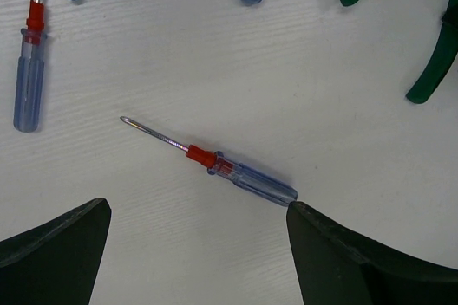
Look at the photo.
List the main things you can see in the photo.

Screwdrivers, a curved green object, black gripper fingers, a white surface.

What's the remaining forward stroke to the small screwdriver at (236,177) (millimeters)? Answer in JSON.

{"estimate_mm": 85}

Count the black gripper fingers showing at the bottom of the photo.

There are two black gripper fingers.

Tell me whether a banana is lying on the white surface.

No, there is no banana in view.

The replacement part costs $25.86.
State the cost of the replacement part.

$25.86

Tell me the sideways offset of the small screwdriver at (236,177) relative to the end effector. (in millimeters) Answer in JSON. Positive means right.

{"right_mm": 25}

